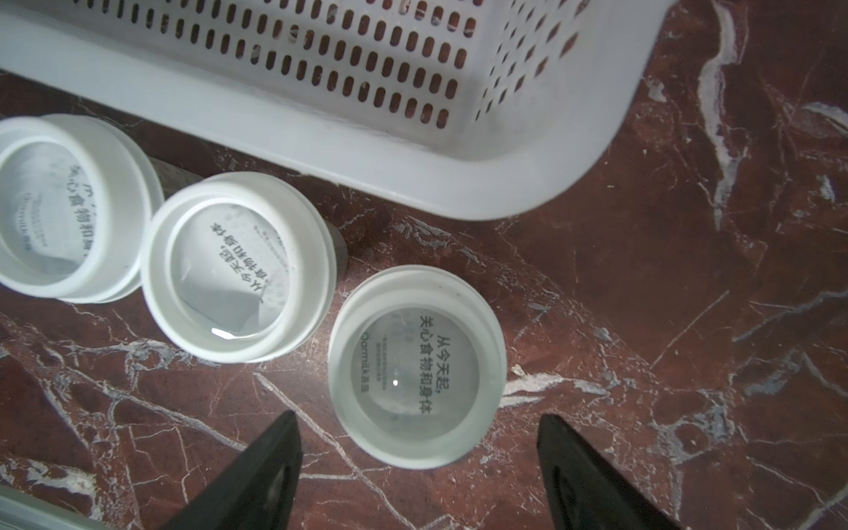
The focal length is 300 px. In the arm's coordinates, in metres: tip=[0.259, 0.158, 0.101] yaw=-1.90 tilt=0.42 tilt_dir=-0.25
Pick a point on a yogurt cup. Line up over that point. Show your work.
Yogurt cup: pixel (416, 339)
Going straight down, the gripper lands at: (420, 390)
Error right in the image ≈ -0.002 m
Error up in the image ≈ 0.021 m
Image right, in the arm's axes = (cos(yaw), sin(yaw)) = (cos(-1.90), sin(-1.90)) = (-0.323, -0.946)
Image up, in the arm's axes = (-sin(yaw), cos(yaw)) = (0.946, -0.323)
Move = error right · image right + error up · image up = -0.002 · (-0.323, -0.946) + 0.021 · (0.946, -0.323) = (0.021, -0.005) m
Target = tip + move = (0.259, 0.158) + (0.021, -0.005) = (0.280, 0.153) m
Distance to move = √(0.021² + (-0.005)²) = 0.022 m
Lined up before the move (within 0.02 m)? 0.022 ≥ 0.02, so no
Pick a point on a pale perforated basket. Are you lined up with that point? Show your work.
Pale perforated basket: pixel (455, 107)
Going straight down, the gripper lands at: (420, 390)
Error right in the image ≈ 0.017 m
Error up in the image ≈ 0.129 m
Image right, in the arm's axes = (cos(yaw), sin(yaw)) = (cos(-1.90), sin(-1.90)) = (-0.323, -0.946)
Image up, in the arm's axes = (-sin(yaw), cos(yaw)) = (0.946, -0.323)
Move = error right · image right + error up · image up = 0.017 · (-0.323, -0.946) + 0.129 · (0.946, -0.323) = (0.117, -0.058) m
Target = tip + move = (0.259, 0.158) + (0.117, -0.058) = (0.376, 0.100) m
Distance to move = √(0.117² + (-0.058)²) = 0.131 m
Lined up (within 0.02 m)? 0.131 ≥ 0.02, so no
